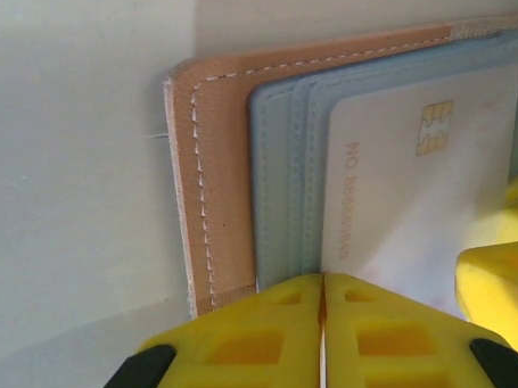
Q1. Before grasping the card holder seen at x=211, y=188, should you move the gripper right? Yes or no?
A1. no

